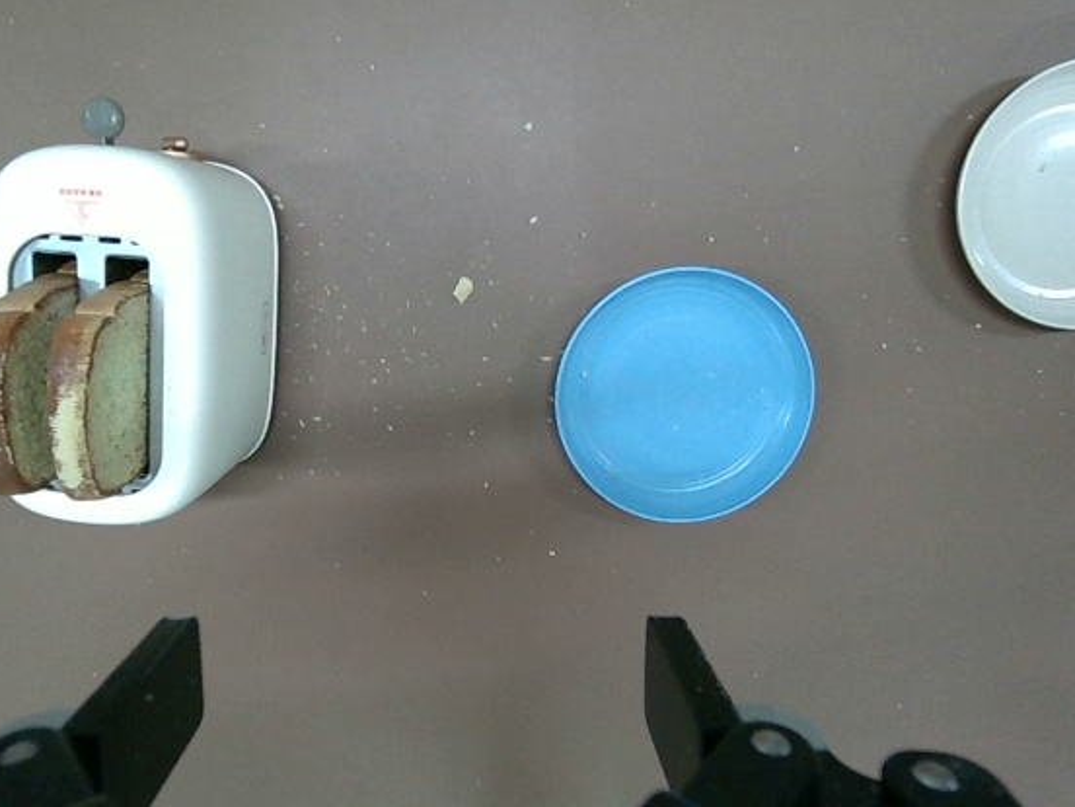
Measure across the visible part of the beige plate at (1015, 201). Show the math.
Actual span ~ 16.7 cm
Opposite edges: (1022, 84), (1022, 316)
Span in the image = 316 - 84 = 232 px
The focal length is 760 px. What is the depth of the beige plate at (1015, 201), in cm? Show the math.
Depth = focal length * actual span / span in the image = 760 * 16.7 / 232 = 54.7 cm
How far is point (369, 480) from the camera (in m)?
0.605
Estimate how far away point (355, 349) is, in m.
0.590
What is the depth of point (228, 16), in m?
0.553
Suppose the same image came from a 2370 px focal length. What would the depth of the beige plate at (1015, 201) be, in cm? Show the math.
Depth = focal length * actual span / span in the image = 2370 * 16.7 / 232 = 170.6 cm
